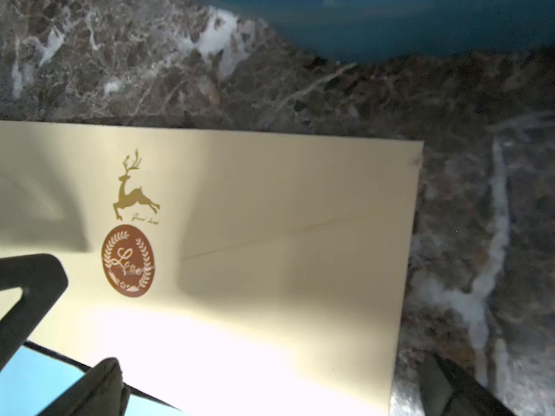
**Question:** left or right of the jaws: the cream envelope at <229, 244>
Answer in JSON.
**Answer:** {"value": "left"}

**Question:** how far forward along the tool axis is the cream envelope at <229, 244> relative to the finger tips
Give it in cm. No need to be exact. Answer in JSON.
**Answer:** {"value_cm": 4}

